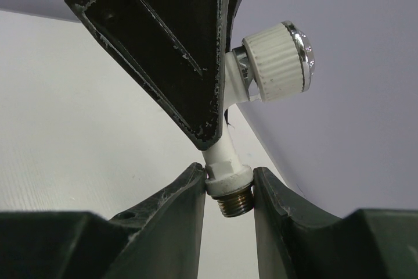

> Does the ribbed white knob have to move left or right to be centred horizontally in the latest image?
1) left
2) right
1
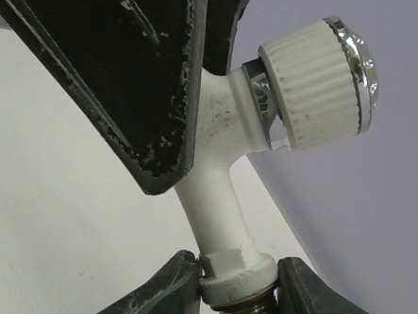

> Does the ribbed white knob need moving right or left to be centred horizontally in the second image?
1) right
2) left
2
